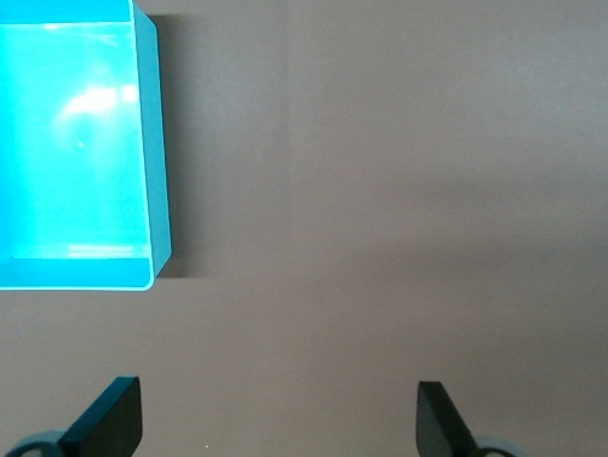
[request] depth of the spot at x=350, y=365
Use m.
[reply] about 0.661 m
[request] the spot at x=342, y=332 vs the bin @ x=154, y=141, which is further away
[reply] the spot at x=342, y=332
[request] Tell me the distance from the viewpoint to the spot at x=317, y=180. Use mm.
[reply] about 609 mm
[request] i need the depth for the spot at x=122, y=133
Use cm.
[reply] about 60.5 cm
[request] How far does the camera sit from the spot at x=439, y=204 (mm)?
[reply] about 611 mm
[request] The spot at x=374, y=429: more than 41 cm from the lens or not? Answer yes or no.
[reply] yes
